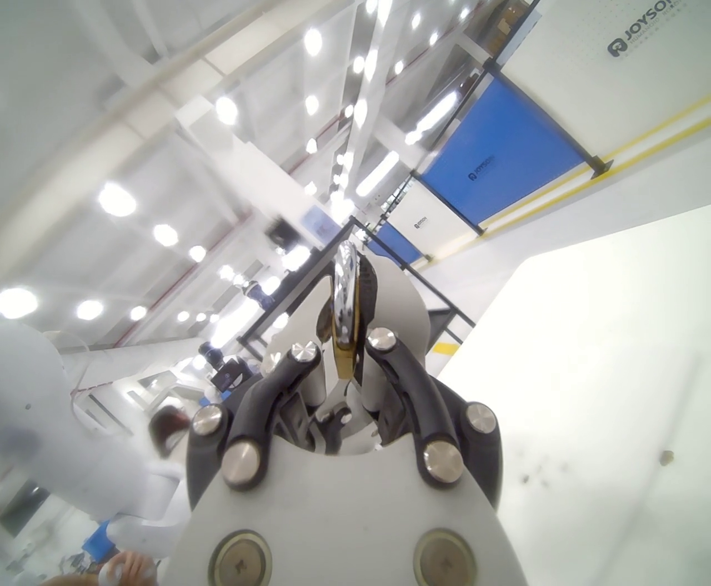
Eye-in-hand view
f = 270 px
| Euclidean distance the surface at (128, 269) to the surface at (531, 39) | 5.60 meters. |
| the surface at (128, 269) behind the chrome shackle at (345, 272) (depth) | 4.08 meters. |
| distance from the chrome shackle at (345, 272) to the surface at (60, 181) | 3.79 meters. |
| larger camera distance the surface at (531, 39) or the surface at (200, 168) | The surface at (200, 168). |
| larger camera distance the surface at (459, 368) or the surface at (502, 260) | The surface at (502, 260). |
